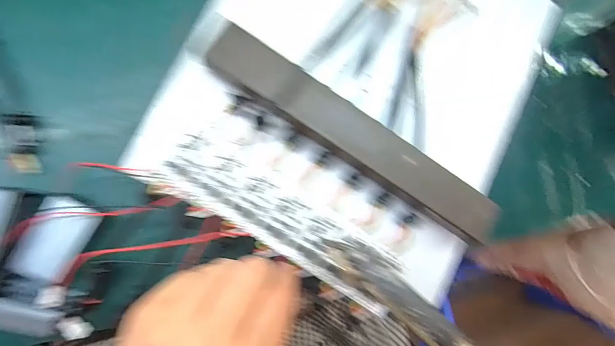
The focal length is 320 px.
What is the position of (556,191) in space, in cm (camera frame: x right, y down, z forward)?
(21.3, 1.6, 27.7)

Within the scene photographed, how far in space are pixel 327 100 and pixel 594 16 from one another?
275mm

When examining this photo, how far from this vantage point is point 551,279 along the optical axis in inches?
23.54

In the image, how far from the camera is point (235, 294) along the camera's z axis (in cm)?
14.7

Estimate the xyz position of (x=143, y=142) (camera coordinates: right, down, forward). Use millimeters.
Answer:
(-99, -19, 196)

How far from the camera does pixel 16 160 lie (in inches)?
8.26

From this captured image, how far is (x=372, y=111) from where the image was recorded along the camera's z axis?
22.1cm

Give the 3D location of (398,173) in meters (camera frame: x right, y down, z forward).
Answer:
(0.056, 0.000, 0.202)

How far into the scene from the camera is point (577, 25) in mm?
294

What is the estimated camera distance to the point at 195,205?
198 mm

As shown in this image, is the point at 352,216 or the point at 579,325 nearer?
the point at 352,216

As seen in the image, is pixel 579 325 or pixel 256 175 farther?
pixel 579 325

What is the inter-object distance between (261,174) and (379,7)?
0.138 metres

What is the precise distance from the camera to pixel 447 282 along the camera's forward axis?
0.736ft

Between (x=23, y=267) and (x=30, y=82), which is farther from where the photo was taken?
(x=30, y=82)

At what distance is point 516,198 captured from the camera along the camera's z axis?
28.1 centimetres

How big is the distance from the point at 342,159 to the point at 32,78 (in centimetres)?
22.0

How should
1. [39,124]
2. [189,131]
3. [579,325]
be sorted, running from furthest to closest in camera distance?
[579,325]
[39,124]
[189,131]

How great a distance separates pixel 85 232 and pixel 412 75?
9.49 inches

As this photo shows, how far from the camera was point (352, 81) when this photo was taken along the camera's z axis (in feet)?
0.727

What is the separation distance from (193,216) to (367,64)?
15.3 centimetres

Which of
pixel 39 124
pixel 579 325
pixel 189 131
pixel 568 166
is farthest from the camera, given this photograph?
pixel 579 325
